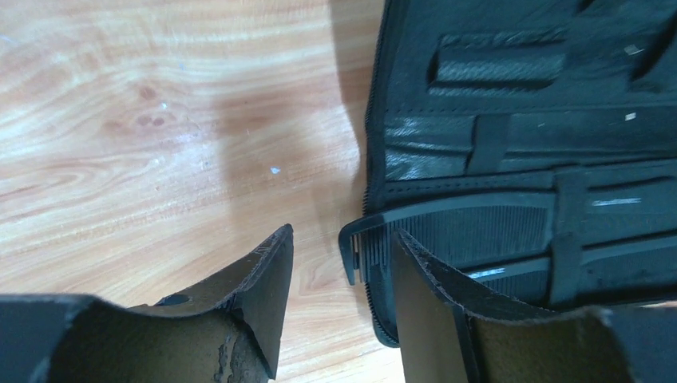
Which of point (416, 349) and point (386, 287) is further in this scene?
point (386, 287)

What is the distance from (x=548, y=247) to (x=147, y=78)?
0.701 ft

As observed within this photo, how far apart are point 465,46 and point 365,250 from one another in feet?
0.324

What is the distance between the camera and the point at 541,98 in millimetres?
152

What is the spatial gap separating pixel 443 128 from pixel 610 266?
144 millimetres

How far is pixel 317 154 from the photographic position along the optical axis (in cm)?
15.8

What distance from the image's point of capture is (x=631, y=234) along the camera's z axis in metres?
0.202

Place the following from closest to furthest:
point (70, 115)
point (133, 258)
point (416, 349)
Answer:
point (416, 349), point (70, 115), point (133, 258)

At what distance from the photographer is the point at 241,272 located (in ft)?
0.306

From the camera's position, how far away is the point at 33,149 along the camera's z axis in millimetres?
132

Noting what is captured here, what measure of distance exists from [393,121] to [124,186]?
0.117 metres

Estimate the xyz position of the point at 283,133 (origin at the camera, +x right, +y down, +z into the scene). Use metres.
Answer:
(-0.027, -0.027, 0.151)

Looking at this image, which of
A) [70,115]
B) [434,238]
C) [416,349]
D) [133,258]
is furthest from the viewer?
[434,238]

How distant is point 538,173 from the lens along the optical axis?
0.177 meters

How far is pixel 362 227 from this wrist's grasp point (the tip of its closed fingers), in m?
0.017

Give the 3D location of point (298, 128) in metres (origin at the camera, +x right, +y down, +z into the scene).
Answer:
(-0.020, -0.029, 0.152)

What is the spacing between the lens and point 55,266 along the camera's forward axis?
14.7 cm

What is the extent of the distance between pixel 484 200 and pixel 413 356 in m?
0.101

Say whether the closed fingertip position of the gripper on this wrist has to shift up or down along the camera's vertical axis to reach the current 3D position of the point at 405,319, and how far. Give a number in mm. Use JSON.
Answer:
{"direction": "down", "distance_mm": 22}

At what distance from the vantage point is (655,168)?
0.193 metres

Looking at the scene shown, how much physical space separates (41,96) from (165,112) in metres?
0.042

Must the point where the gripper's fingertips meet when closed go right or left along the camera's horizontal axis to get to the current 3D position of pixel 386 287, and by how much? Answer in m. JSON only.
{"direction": "right", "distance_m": 0.022}

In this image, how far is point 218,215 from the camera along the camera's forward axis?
0.156 meters

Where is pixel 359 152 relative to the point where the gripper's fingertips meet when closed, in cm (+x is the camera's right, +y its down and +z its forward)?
(0.8, -3.7, 1.2)

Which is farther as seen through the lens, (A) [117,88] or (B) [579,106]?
(B) [579,106]

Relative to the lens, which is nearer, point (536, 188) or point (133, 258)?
point (133, 258)

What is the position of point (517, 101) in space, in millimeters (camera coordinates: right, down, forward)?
(76, -41, 151)
